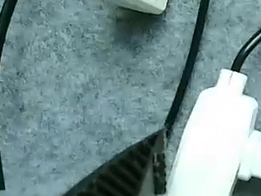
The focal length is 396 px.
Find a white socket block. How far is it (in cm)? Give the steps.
Position in the image: (205, 166)
Edges: (180, 143), (239, 163)
Apparent size = √((239 − 180)² + (163 − 143)²) = 62 px
Real size ≈ 2.1 cm
Depth = focal length × real size ÷ apparent size = 396 × 2.1 ÷ 62 = 13.4 cm
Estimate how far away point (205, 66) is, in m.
0.155
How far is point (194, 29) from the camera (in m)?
0.150
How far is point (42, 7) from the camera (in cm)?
17.5
